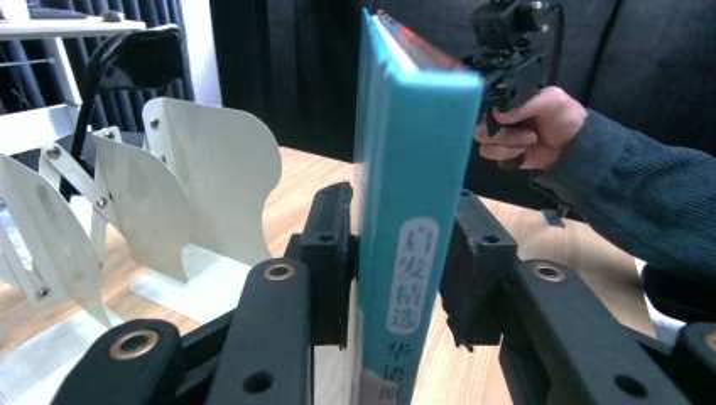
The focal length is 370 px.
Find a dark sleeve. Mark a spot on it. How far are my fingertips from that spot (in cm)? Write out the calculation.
Where the fingertips would meet: at (391, 224), depth ~ 11.2 cm
Dark sleeve: at (635, 183), depth ~ 34.7 cm
Forward = object depth - fingertip depth = 34.7 - 11.2 = 23.5 cm
Right of the fingertips ~ 25.7 cm
Down from the fingertips ~ -2.5 cm
Total distance = sqrt(forward**2 + right**2 + down**2) = sqrt(23.5**2 + 25.7**2 + (-2.5)**2) = 34.9 cm
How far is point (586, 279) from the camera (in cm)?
40.8
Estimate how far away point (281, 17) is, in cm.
149.7
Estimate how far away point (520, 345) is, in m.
0.069
